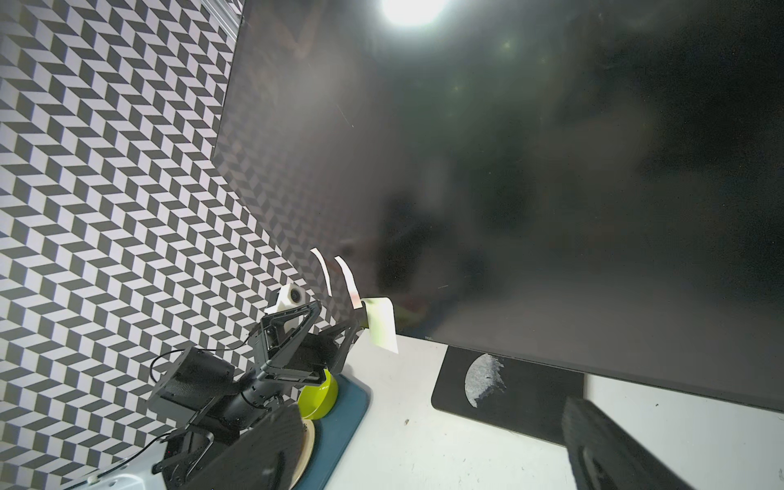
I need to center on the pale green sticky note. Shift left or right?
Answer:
left
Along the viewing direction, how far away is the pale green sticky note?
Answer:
~363mm
